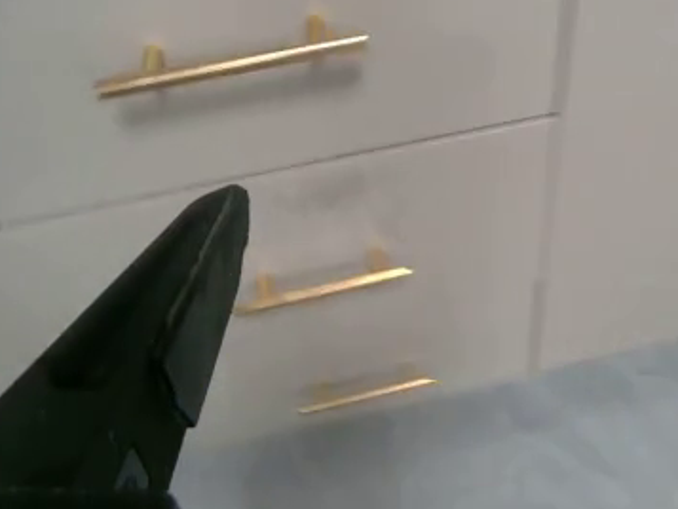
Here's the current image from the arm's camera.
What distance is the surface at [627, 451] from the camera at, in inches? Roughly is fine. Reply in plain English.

The surface at [627, 451] appears at a camera distance of 32 inches.

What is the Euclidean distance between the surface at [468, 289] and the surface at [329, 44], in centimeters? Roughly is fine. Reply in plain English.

Measured point to point, the surface at [468, 289] and the surface at [329, 44] are 36 centimeters apart.

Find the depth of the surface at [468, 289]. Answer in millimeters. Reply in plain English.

The camera sees the surface at [468, 289] at a depth of 668 millimeters.

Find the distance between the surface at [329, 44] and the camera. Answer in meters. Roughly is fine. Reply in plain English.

The surface at [329, 44] lies at roughly 0.39 meters from the camera.

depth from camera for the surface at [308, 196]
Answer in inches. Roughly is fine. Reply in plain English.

The surface at [308, 196] is at a depth of 20 inches.

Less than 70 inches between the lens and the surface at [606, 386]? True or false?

True.

